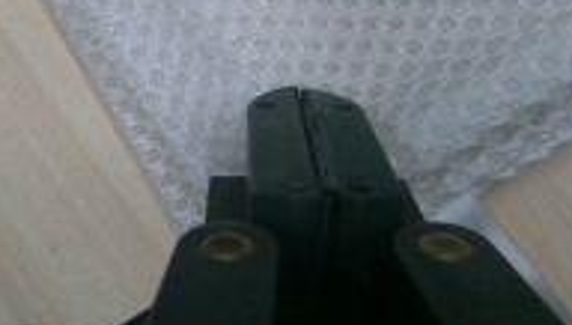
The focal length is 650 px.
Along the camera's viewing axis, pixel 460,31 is 4.5 inches out.
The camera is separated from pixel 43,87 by 4.6 inches.
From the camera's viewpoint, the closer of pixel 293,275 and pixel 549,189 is pixel 293,275.
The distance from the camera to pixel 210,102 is 3.9 inches.
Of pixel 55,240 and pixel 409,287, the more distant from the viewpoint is pixel 55,240.
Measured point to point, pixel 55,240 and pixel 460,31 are 3.2 inches apart.
